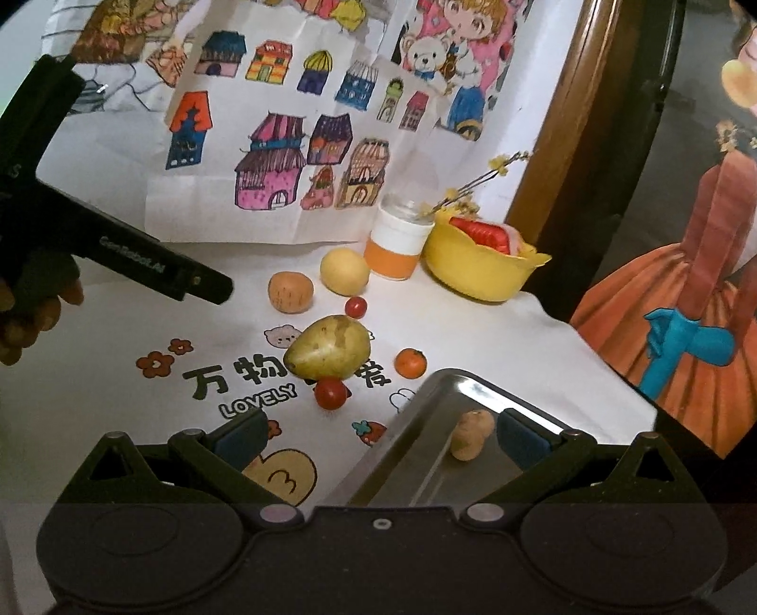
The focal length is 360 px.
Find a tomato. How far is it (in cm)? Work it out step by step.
Position in the image: (330, 391)
Edge pixels: (327, 377), (334, 410)
Size in the image = √((334 − 327)² + (410 − 377)²) = 34 px
Actual size ≈ 2.6 cm
Depth = focal length × actual size / size in the image = 360 × 2.6 / 34 = 27.5 cm
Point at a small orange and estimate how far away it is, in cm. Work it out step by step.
Position in the image: (411, 364)
Edge pixels: (395, 358), (426, 368)
Size in the image = √((426 − 395)² + (368 − 358)²) = 33 px
Actual size ≈ 3.1 cm
Depth = focal length × actual size / size in the image = 360 × 3.1 / 33 = 33.8 cm
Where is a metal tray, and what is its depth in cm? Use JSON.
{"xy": [408, 468], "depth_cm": 24.0}
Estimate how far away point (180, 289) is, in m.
0.15
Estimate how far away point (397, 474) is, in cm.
23.2
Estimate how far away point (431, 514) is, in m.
0.06
